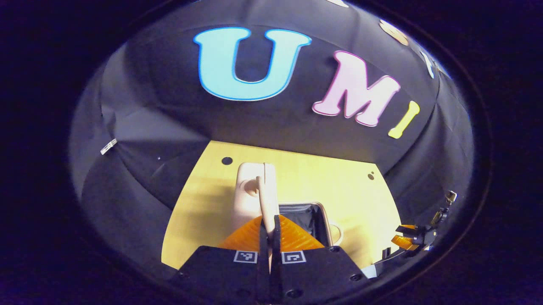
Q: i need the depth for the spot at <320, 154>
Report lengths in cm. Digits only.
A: 71.0
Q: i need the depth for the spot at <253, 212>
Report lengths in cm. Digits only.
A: 20.1
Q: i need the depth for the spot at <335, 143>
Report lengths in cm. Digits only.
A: 60.9
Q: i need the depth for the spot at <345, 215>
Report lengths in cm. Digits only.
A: 48.5
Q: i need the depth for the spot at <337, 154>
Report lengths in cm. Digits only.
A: 69.8
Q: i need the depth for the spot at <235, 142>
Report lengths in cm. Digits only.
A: 70.3
